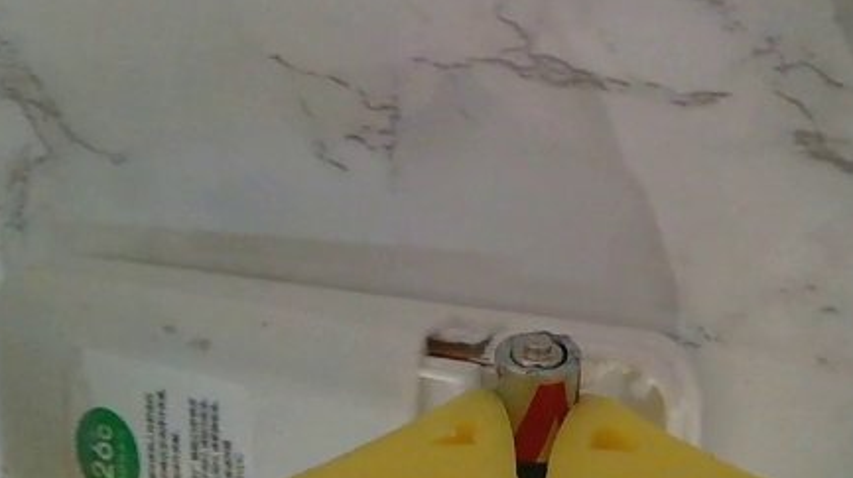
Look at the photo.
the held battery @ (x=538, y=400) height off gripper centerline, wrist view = up 1.1 cm
